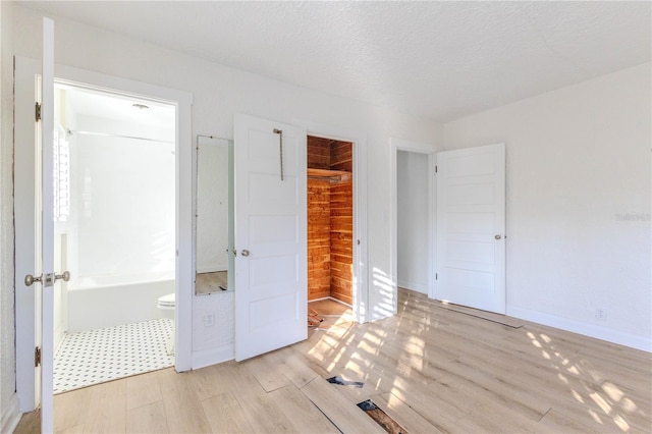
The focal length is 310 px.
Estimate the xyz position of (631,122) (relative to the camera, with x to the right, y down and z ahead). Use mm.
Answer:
(2805, -866, 2891)

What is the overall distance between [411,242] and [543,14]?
3.46 metres

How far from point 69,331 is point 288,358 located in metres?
2.37

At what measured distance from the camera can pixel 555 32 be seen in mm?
2238

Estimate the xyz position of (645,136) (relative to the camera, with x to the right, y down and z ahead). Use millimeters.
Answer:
(2861, -726, 2816)

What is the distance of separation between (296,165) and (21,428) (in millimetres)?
2548

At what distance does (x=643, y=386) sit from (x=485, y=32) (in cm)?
274

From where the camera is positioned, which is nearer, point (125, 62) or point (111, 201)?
point (125, 62)

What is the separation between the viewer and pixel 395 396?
209cm

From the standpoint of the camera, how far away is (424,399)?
2.06 meters

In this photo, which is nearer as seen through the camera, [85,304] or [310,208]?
[85,304]

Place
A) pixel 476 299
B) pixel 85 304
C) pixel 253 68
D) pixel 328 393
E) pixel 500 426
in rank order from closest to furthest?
pixel 500 426 → pixel 328 393 → pixel 253 68 → pixel 85 304 → pixel 476 299

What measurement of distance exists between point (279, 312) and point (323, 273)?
5.75ft

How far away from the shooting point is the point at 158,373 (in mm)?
2422

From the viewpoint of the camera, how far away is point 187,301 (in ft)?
8.14

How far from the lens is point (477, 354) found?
2.74 meters

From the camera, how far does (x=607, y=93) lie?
3.01 meters

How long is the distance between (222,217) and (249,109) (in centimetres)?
100

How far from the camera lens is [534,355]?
2.72 m

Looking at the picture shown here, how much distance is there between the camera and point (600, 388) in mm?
2189

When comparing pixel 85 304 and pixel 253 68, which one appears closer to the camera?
pixel 253 68

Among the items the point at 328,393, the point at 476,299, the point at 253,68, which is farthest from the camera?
the point at 476,299

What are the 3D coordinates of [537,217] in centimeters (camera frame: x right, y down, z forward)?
(238, 1, 354)
